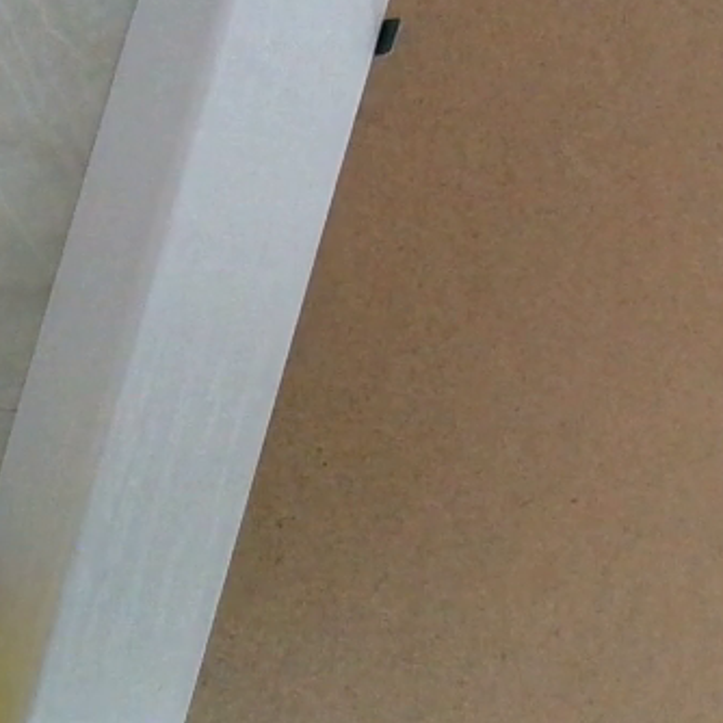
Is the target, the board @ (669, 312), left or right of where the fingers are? Looks like right.
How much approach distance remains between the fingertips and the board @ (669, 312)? About 3.4 in along the axis.
